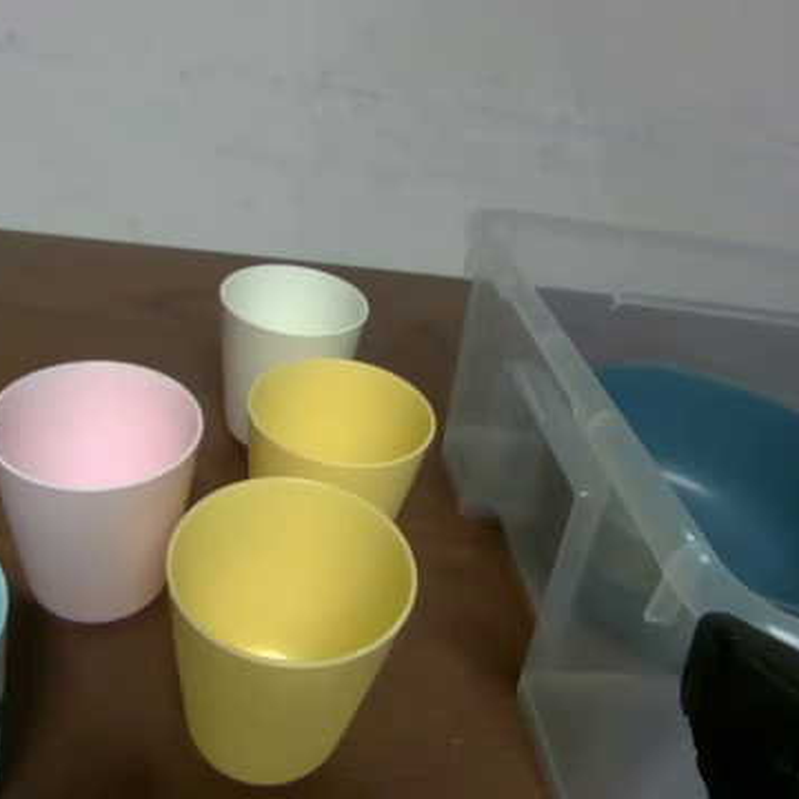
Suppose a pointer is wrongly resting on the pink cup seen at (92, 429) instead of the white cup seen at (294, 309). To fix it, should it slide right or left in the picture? right
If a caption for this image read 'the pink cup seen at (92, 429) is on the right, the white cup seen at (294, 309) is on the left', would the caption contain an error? yes
